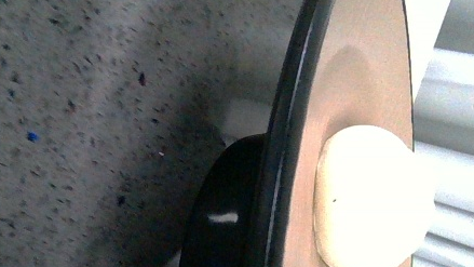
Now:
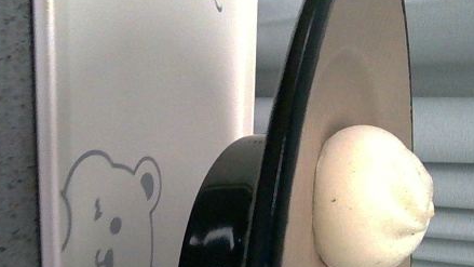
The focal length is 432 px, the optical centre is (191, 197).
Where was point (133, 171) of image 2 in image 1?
hidden
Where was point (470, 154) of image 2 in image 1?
out of view
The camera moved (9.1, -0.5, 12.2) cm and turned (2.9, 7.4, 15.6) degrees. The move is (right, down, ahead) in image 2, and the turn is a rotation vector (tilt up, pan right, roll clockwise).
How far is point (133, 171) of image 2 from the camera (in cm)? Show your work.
In image 1: hidden, so can't triangulate
Estimated depth ≈ 22.8 cm
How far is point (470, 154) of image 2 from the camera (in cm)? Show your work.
In image 1: out of view, so can't triangulate
Estimated depth ≈ 35.4 cm
